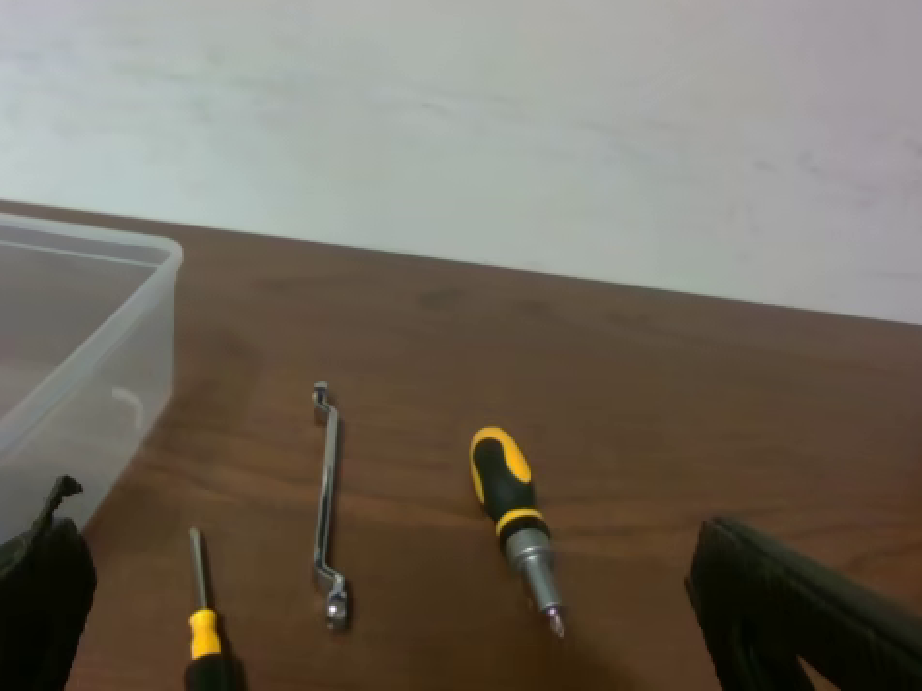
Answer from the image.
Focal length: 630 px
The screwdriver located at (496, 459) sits 248 mm from the gripper's fingertips.
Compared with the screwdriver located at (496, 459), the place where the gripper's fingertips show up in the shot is lower.
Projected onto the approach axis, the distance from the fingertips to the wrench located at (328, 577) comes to 142 mm.
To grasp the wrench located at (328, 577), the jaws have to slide left.
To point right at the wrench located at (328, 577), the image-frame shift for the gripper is down.
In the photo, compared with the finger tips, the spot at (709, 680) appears lower.
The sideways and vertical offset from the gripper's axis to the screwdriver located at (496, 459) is 58 mm right and 125 mm down.
